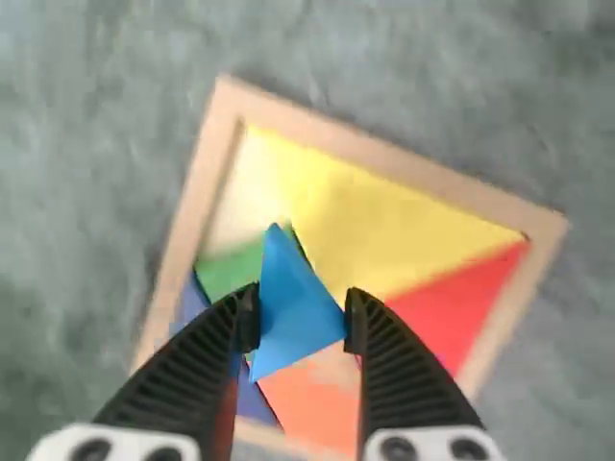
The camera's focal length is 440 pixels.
Guess how far the light-blue triangle seen at 288,298 is from the lens.
Answer:
~0.119 m
What's the camera's distance to the red triangle seen at 452,298?
Answer:
~0.148 m
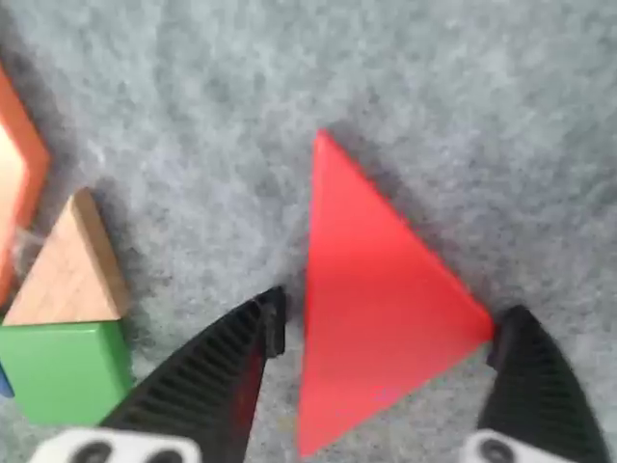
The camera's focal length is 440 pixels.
Guess how far the red triangle seen at 375,298 is from the lens.
Answer:
~0.106 m
What's the camera's distance to the spot at pixel 22,117?
Answer:
~0.095 m
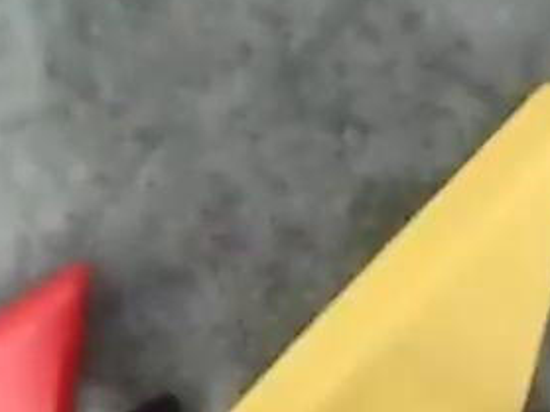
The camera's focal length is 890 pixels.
Guess how far the spot at pixel 150,298 is from the lens.
Answer:
~0.109 m
What's the camera's distance to the yellow triangle seen at 389,409?
Answer:
~0.100 m
